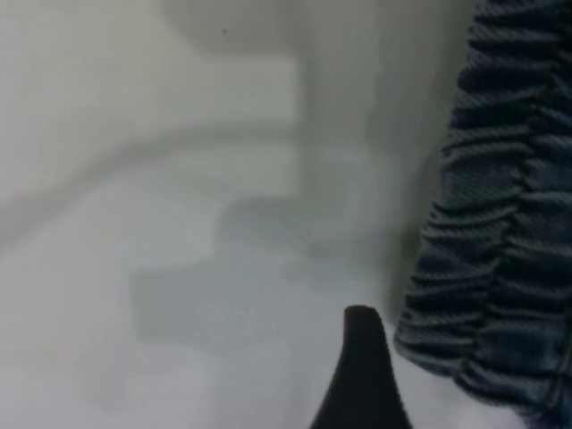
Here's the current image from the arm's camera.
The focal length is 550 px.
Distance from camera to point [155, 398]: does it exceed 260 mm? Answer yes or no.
no

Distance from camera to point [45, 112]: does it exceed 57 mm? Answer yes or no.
yes

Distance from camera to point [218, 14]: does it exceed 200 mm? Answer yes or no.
no

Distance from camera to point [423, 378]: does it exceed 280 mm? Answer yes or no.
no

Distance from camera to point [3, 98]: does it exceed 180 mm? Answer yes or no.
no

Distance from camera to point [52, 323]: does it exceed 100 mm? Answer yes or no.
yes

